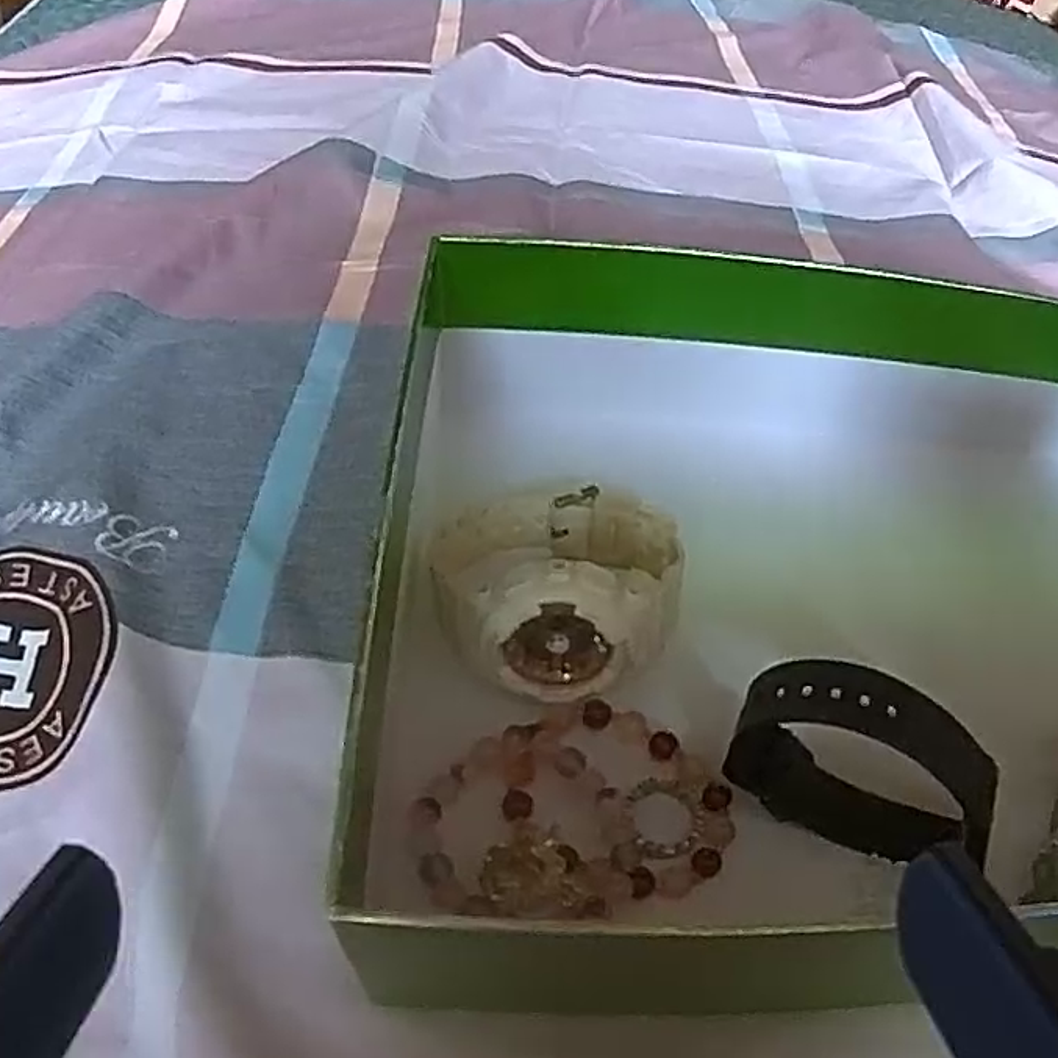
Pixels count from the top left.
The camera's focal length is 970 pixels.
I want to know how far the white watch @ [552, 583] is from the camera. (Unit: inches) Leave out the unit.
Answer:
9.5
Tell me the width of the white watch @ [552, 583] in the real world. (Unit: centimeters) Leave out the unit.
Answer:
6.8
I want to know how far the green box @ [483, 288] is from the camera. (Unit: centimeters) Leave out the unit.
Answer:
29.5
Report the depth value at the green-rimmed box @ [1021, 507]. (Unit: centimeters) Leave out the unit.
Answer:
32.0
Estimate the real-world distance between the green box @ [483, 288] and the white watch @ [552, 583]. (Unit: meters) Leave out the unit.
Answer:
0.110
